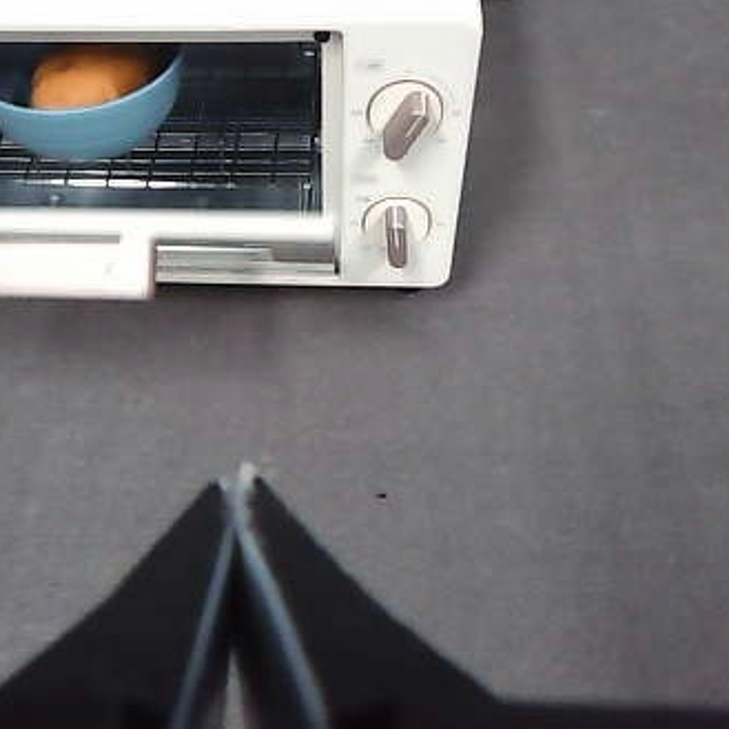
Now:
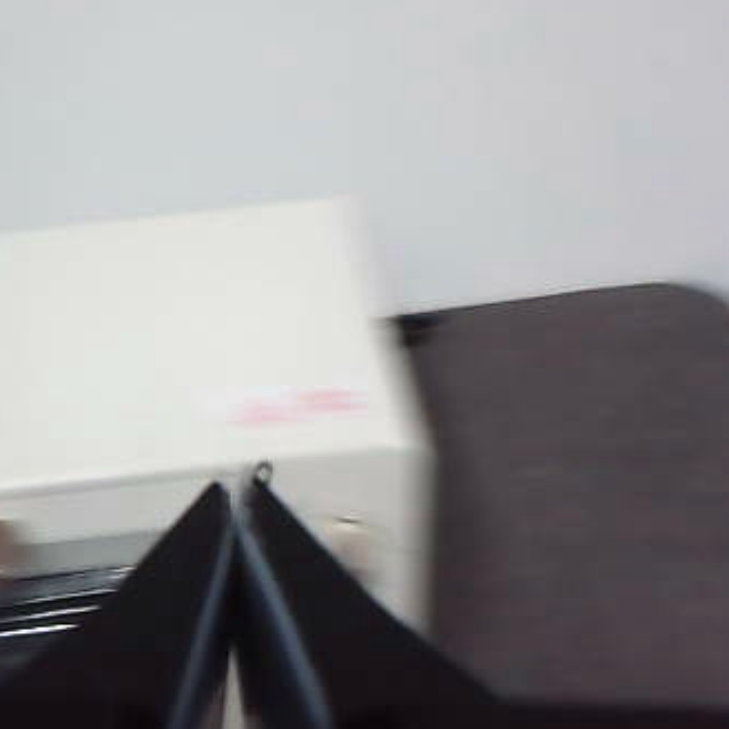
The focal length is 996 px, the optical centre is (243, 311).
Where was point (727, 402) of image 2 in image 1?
out of view
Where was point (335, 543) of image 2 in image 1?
[402, 98]
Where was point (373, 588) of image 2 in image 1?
[427, 139]
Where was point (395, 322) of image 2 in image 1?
out of view
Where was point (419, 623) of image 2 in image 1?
[467, 211]
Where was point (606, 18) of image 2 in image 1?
out of view
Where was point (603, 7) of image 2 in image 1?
out of view
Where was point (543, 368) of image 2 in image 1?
[629, 27]
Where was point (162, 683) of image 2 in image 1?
on the gripper
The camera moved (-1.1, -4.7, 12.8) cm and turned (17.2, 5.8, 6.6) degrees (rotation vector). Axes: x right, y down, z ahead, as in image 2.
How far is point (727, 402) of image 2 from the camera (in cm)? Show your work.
Match in image 1: out of view, so can't triangulate
Depth ≈ 68.0 cm
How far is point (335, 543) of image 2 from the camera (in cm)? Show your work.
Match in image 1: (402, 98)
Lens distortion: small
Without the rotation = (402, 98) rotated by (-17.2, -5.8, -6.6) degrees = (290, 390)
Parallax in y = 390 − 543 = -153 px
Pixels from centre = 390 − 311 = 79 px
Depth = (focal length × move down − pixels from centre × move ahead) / parallax = (996 × (-4.7) − 79 × 12.8) / (-153) = (-4681.2 − 1011.2) / (-153) = -5692.4 / (-153) = 37.2 cm
